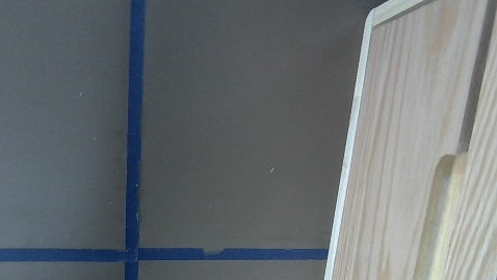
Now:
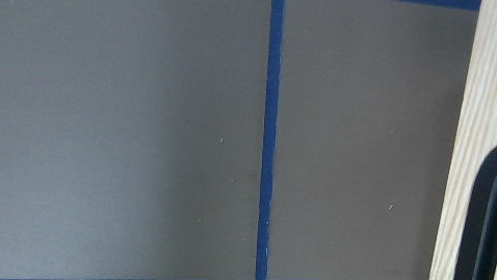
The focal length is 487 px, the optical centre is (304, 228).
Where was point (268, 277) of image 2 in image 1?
[140, 245]
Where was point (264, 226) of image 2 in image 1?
[133, 189]
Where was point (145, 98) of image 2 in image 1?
out of view
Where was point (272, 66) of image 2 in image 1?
[135, 14]
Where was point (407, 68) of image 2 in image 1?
[283, 22]
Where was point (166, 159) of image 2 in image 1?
[16, 114]
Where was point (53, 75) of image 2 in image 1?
out of view
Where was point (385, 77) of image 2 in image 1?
[260, 31]
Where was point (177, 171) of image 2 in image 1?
[29, 127]
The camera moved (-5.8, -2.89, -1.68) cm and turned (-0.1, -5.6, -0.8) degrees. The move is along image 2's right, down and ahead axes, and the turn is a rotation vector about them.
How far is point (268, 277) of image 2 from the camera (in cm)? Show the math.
Match in image 1: (140, 245)
Lens distortion: small
Without the rotation = (140, 245) rotated by (0.1, 5.6, 0.8) degrees = (191, 242)
Shift in x = 191 − 268 = -77 px
Pixels from centre = 191 − 304 = -113 px
Depth = (focal length × move right − pixels from centre × move ahead) / shift = (487 × (-5.8) − (-113) × (-1.68)) / (-77) = (-2824.6 − 189.84) / (-77) = -3014.44 / (-77) = 39.1 cm
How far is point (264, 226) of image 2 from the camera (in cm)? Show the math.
Match in image 1: (133, 189)
Lens distortion: small
Without the rotation = (133, 189) rotated by (0.1, 5.6, 0.8) degrees = (185, 187)
Shift in x = 185 − 264 = -79 px
Pixels from centre = 185 − 304 = -119 px
Depth = (focal length × move right − pixels from centre × move ahead) / shift = (487 × (-5.8) − (-119) × (-1.68)) / (-79) = (-2824.6 − 199.92) / (-79) = -3024.52 / (-79) = 38.3 cm
